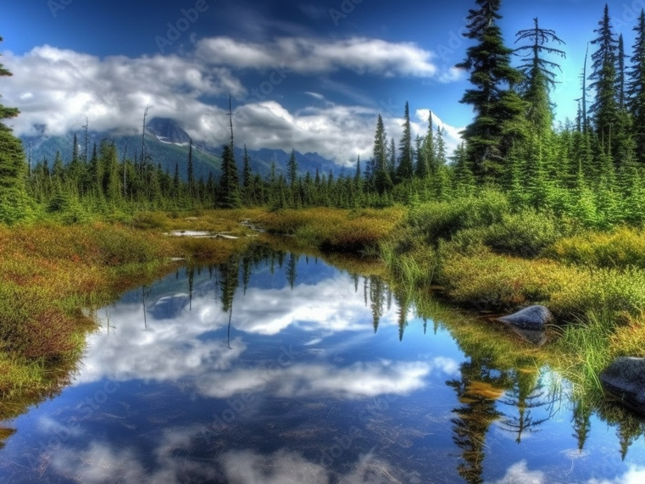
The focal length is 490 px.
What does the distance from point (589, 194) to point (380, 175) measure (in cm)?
5344

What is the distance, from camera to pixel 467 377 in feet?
30.6

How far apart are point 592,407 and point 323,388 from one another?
4279 mm

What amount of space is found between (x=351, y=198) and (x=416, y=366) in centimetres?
5903

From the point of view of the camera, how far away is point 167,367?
31.1 ft

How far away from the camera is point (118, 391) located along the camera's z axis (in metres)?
8.15

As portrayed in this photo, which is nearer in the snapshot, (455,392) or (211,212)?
(455,392)

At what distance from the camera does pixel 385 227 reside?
30.6 metres

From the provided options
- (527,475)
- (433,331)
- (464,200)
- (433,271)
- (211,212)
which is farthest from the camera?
(211,212)

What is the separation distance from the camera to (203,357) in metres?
10.2

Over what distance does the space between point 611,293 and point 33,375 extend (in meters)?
11.7

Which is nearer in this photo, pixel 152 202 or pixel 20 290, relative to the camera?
pixel 20 290

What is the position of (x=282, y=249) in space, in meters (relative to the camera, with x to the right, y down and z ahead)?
(-2.56, 0.48, 30.90)

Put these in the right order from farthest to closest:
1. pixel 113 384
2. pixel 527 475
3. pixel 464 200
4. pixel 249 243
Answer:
pixel 249 243 → pixel 464 200 → pixel 113 384 → pixel 527 475

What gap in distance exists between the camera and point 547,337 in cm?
1142

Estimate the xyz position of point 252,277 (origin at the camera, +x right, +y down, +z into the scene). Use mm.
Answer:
(-2930, 1492, 20335)

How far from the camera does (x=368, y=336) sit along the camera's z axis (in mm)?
12233

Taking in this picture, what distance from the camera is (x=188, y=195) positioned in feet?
242

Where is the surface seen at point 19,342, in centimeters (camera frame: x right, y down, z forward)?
(-539, 180, 837)

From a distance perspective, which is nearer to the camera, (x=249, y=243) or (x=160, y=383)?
(x=160, y=383)

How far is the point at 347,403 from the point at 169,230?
96.6ft

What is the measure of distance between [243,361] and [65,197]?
66.4 ft

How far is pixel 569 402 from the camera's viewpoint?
26.9 ft
